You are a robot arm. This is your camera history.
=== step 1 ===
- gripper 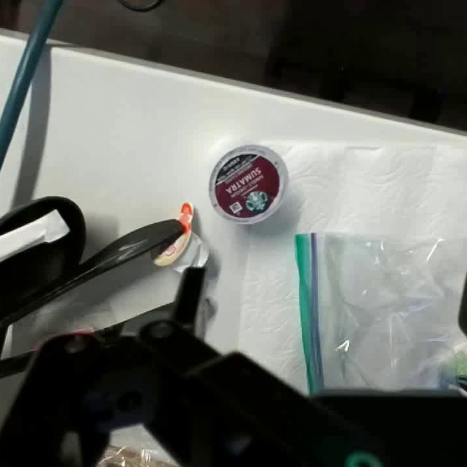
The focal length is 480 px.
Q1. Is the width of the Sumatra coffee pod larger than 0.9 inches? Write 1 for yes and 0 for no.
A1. 1

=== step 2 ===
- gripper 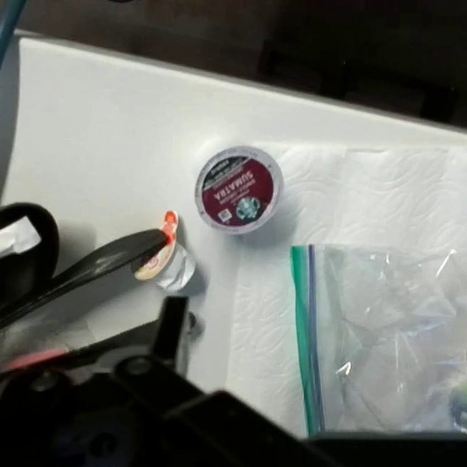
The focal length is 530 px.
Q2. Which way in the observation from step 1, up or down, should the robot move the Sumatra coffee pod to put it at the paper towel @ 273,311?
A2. down

